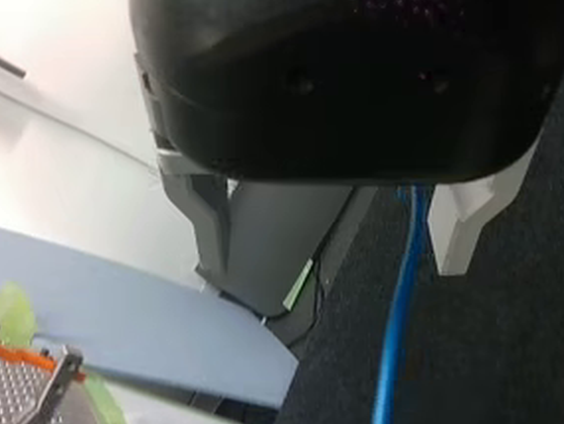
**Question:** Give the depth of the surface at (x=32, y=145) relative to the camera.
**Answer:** About 1.25 m from the camera.

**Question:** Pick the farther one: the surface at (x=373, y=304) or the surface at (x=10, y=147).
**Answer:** The more distant is the surface at (x=10, y=147).

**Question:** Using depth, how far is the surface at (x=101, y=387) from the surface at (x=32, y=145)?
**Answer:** It comes to 0.68 m.

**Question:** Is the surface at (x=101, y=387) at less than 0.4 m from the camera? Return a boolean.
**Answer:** false

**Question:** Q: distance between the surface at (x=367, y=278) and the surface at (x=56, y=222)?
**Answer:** Approximately 0.74 m.

